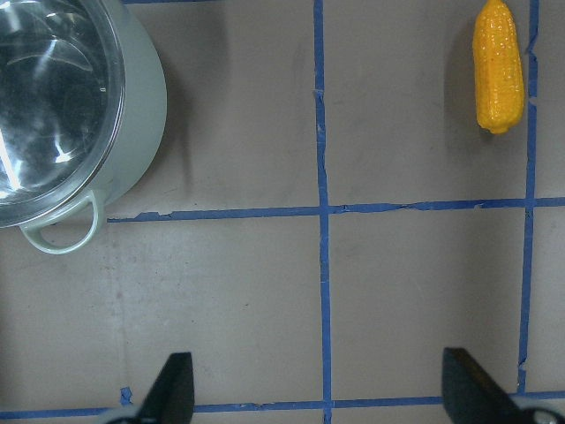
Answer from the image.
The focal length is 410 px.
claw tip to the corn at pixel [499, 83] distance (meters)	0.378
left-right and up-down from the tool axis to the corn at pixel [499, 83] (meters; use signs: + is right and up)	[0.206, 0.165]
